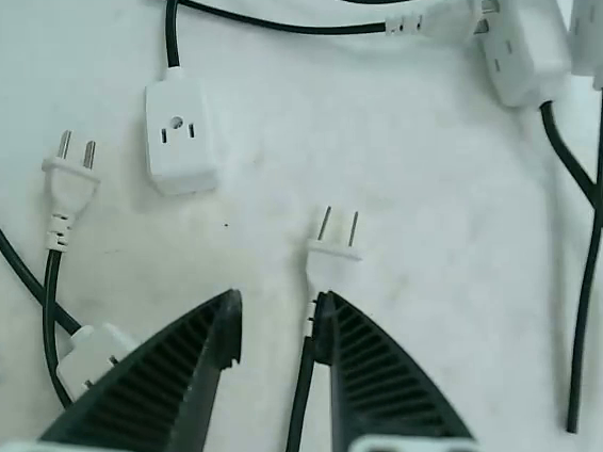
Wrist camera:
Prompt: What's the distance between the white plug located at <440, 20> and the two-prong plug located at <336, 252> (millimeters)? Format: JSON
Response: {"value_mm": 114}

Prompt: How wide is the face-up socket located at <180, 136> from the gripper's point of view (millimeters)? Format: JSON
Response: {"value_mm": 27}

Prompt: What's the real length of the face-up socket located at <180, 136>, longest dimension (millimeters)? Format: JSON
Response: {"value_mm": 53}

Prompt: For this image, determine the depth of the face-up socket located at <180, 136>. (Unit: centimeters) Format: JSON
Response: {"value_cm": 20.6}

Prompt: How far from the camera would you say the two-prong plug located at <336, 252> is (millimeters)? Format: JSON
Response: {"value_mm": 201}

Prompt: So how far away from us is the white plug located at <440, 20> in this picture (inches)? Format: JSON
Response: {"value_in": 8.5}

